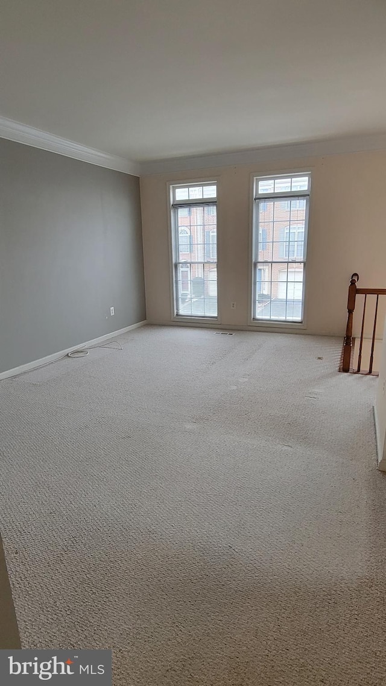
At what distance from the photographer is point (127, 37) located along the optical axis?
2.27 metres

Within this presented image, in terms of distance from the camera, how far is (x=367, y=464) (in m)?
2.28

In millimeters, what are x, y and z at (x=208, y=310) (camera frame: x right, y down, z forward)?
(257, -520, 6117)

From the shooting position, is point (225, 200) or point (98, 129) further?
point (225, 200)

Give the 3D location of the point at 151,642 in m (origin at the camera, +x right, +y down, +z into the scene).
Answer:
(-0.14, 1.00, 1.27)

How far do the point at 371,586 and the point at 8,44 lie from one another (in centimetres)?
344

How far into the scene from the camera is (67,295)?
15.5 feet

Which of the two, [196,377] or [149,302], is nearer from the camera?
[196,377]

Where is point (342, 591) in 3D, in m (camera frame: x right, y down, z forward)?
(0.57, 0.94, 1.44)

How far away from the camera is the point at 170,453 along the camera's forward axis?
2445mm

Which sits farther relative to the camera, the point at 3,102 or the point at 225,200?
the point at 225,200

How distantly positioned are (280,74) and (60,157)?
8.97 ft

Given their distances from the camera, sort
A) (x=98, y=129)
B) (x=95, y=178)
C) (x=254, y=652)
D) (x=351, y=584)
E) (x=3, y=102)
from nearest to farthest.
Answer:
1. (x=254, y=652)
2. (x=351, y=584)
3. (x=3, y=102)
4. (x=98, y=129)
5. (x=95, y=178)

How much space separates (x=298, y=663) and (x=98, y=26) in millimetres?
3104

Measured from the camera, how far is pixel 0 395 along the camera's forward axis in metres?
3.48

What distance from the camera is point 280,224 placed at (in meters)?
5.37

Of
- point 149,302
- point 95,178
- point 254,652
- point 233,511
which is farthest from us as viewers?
point 149,302

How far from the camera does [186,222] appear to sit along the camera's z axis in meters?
5.94

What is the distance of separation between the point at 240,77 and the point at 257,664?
11.3ft

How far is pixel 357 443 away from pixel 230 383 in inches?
54.1

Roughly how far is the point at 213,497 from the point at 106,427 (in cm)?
111

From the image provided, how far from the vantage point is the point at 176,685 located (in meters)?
1.14

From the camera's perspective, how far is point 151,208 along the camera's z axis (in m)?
6.03
